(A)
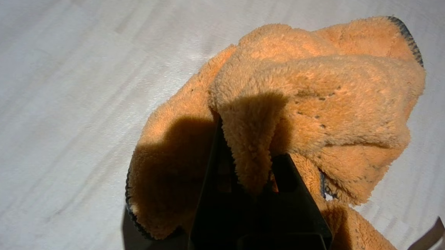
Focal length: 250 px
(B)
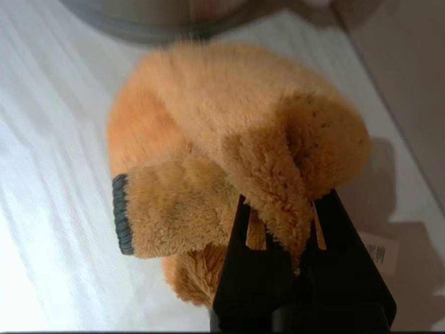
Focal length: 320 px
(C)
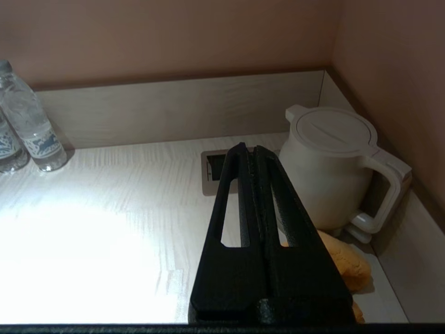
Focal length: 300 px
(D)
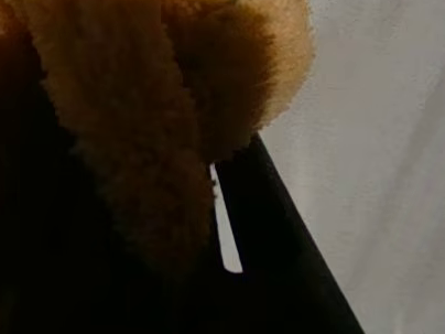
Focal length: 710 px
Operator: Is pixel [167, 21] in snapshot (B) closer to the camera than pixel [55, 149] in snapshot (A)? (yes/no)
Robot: no
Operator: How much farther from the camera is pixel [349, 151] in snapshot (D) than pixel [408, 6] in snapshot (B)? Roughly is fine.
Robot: 4 centimeters
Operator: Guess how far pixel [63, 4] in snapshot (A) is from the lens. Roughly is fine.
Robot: 16 centimeters
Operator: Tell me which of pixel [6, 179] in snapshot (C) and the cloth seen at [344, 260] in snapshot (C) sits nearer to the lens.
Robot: the cloth seen at [344, 260] in snapshot (C)
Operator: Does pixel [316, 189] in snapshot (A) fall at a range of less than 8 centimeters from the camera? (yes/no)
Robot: no
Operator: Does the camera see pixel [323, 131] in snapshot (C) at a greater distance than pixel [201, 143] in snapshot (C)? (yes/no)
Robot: no
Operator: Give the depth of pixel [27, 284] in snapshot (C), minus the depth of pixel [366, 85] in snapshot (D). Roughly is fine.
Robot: 29 centimeters
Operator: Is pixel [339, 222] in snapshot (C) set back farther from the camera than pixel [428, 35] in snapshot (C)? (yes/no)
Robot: yes
